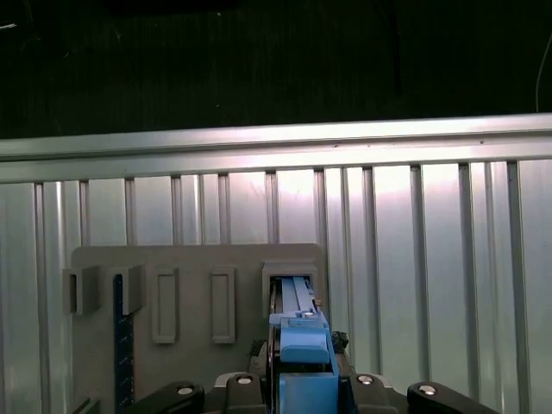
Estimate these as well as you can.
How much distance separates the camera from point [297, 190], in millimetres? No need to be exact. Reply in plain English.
Close to 281 mm.
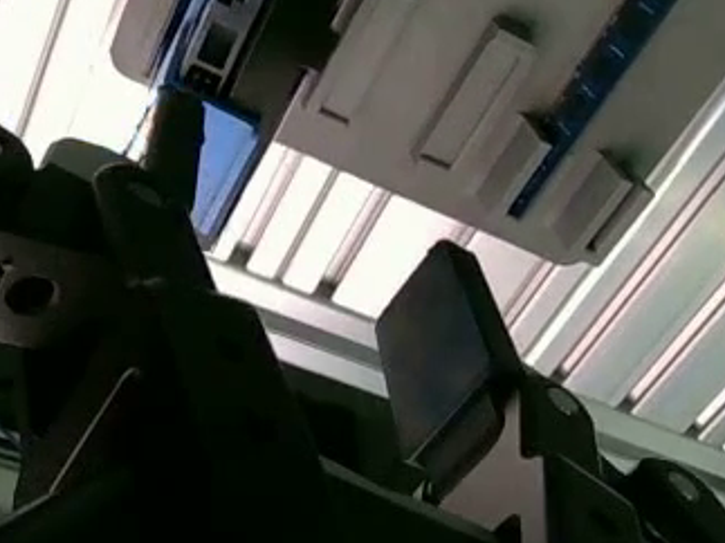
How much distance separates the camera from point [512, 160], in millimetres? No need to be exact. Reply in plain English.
Close to 333 mm.
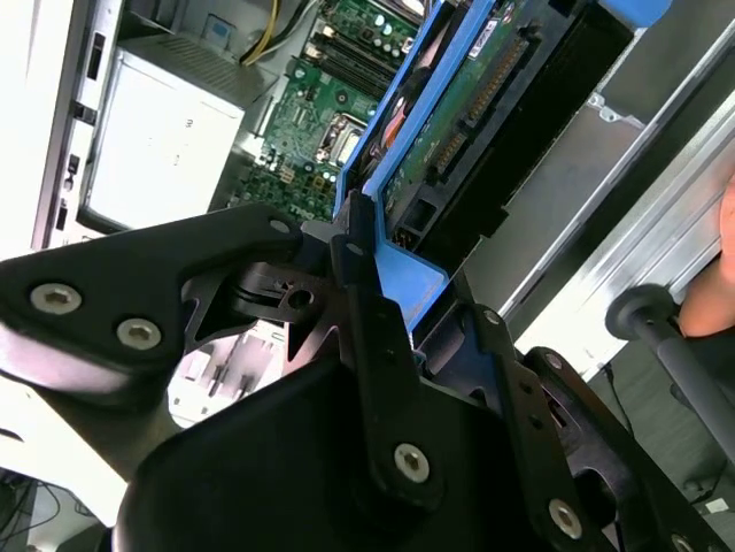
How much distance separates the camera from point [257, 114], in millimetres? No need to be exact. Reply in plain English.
Close to 399 mm.
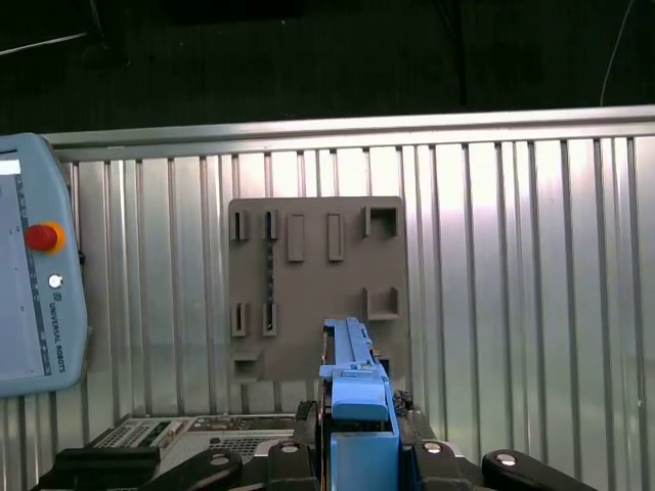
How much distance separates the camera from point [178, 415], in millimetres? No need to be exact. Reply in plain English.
Close to 486 mm.
